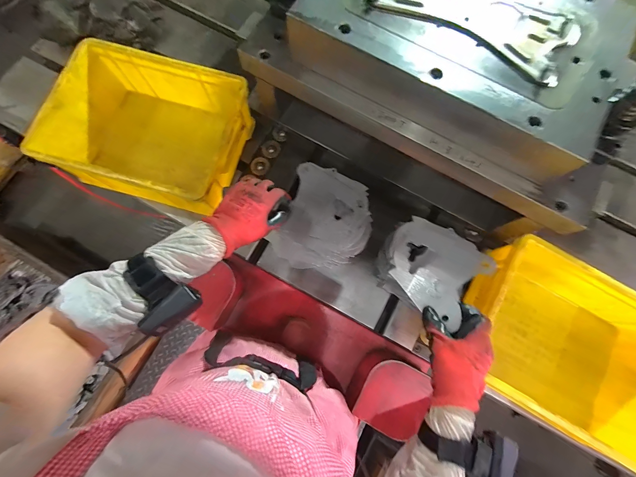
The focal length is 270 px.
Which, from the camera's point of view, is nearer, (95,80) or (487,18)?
(487,18)

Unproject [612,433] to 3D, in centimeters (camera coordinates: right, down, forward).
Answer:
(53.4, 35.3, 49.4)

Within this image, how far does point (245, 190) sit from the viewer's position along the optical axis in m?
0.384

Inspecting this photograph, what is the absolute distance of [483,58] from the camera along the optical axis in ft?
1.295

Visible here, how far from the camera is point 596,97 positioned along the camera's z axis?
1.296ft

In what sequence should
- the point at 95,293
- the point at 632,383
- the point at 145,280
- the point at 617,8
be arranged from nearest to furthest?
the point at 95,293 → the point at 145,280 → the point at 617,8 → the point at 632,383

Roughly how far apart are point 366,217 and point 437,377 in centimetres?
26.3

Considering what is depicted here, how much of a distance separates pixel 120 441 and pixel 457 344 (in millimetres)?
357

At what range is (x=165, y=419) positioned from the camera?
0.193 meters

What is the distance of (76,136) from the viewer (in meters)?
0.584

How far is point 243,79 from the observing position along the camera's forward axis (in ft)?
1.756

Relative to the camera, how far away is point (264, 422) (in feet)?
0.723

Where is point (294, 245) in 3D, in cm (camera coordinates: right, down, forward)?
(-4.4, 1.3, 51.5)

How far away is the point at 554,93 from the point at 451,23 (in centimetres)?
18.2

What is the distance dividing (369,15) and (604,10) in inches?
14.66

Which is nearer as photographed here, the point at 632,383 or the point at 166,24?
the point at 632,383

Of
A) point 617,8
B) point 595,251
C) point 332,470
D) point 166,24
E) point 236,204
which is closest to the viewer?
point 332,470

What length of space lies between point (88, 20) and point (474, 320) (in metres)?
1.046

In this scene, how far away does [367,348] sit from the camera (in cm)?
57.9

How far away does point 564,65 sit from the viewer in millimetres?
398

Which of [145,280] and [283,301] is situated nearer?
[145,280]

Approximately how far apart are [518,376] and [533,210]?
34.9cm

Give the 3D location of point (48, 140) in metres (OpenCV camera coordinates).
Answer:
(-0.527, -0.191, 0.534)
